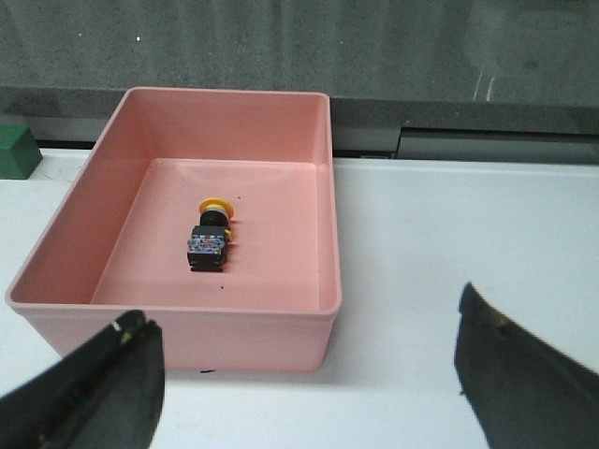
1. How long would a straight line from the point at x=261, y=84 to the point at x=417, y=382 be? [cm] Number only.
39
2. how far is it the point at x=72, y=156 to the point at x=163, y=146
[cm] Number only.
12
3. Which one is closer to the lens, the point at x=417, y=382 or the point at x=72, y=156, in this image?
point at x=417, y=382
4. Looking at this photo, would you say the point at x=419, y=160 is nearer to the camera than the point at x=490, y=371?
No.
5. need distance the point at x=598, y=160 to the point at x=419, y=160
[cm] Number only.
24
